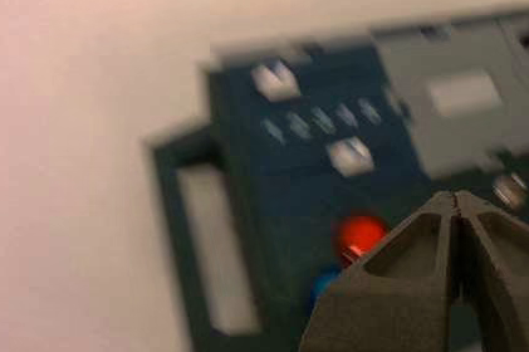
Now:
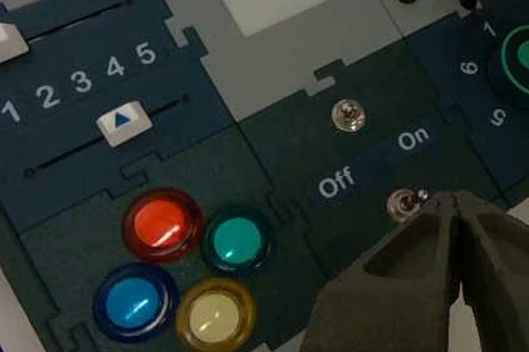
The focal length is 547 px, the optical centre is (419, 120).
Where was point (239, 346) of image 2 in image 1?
out of view
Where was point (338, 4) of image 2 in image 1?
[508, 105]
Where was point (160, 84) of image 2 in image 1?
[378, 139]
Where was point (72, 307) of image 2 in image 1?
[291, 288]
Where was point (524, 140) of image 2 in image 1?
out of view
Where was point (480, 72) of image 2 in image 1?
out of view
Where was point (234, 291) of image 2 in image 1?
hidden
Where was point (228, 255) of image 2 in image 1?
hidden
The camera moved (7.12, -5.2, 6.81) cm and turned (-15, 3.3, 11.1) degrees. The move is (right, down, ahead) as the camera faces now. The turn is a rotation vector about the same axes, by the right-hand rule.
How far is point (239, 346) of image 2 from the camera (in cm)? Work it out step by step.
Same point in image 1: out of view, so can't triangulate
Estimated depth ≈ 23.3 cm
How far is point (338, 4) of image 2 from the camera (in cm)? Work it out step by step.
Same point in image 1: (508, 105)
Lens distortion: small
Without the rotation = (508, 105) rotated by (15, -3.3, -11.1) degrees = (460, -56)
Disparity in x = 460 − 338 = 122 px
Pixels from centre = 460 − 419 = 41 px
Depth = (focal length × move right − pixels from centre × move ahead) ÷ disparity = (547 × 7.12 − 41 × 6.81) ÷ 122 = (3894.64 − 279.21) ÷ 122 = 3615.43 ÷ 122 = 29.6 cm
